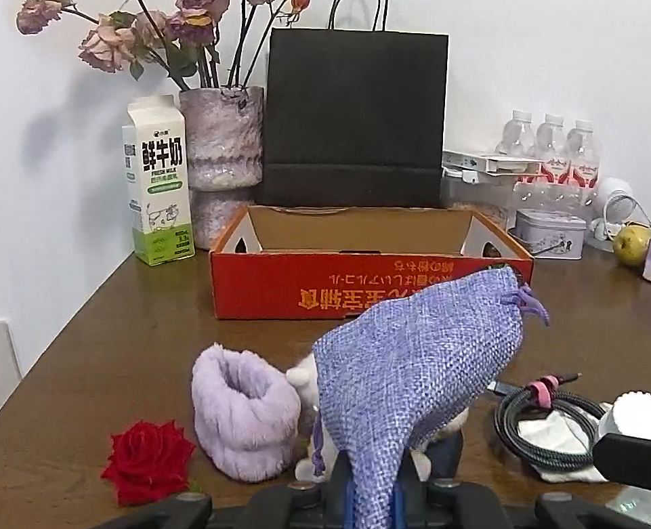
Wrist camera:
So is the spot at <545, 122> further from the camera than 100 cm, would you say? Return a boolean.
false
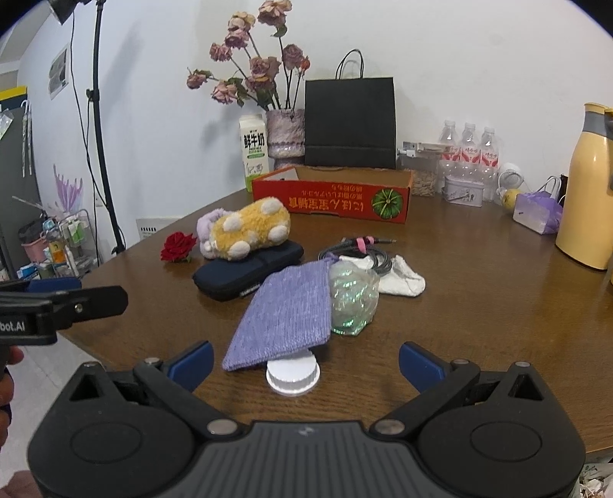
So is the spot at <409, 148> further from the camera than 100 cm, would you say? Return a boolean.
false
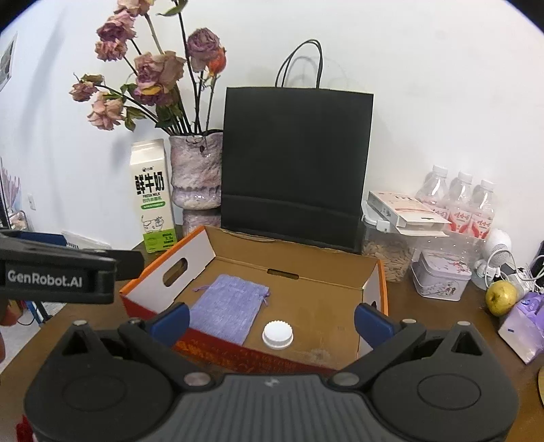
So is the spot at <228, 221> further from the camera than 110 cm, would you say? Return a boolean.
false
